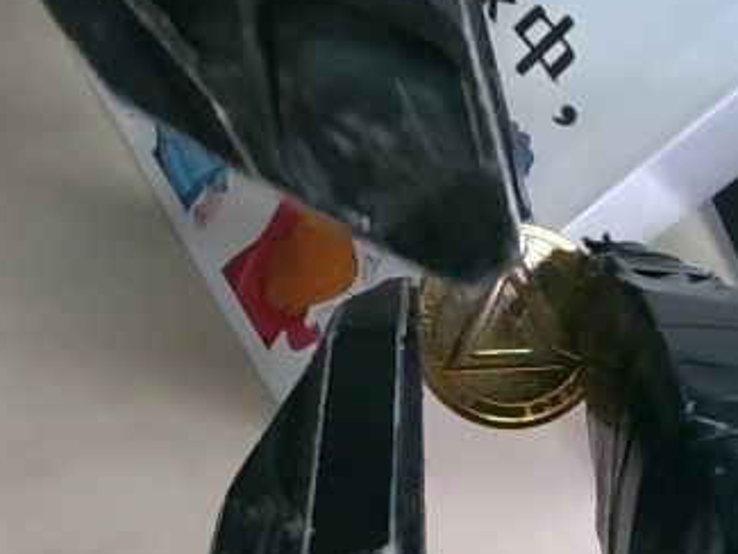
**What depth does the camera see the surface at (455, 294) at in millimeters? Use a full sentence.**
The surface at (455, 294) sits 101 millimetres from the camera.

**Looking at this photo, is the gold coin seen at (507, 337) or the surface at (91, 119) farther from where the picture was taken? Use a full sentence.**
Out of the gold coin seen at (507, 337) and the surface at (91, 119), the one further from the camera is the surface at (91, 119).

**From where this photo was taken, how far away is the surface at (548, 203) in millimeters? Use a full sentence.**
Relative to the camera, the surface at (548, 203) sits at a depth of 143 millimetres.

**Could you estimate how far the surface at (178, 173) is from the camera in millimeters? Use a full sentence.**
Along the camera's viewing axis, the surface at (178, 173) is 195 millimetres out.

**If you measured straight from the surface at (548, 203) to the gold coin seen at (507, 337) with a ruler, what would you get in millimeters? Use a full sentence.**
The distance separating the surface at (548, 203) and the gold coin seen at (507, 337) is roughly 50 millimetres.

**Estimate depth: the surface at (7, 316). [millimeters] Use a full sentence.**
The image puts the surface at (7, 316) at a depth of 171 millimetres.

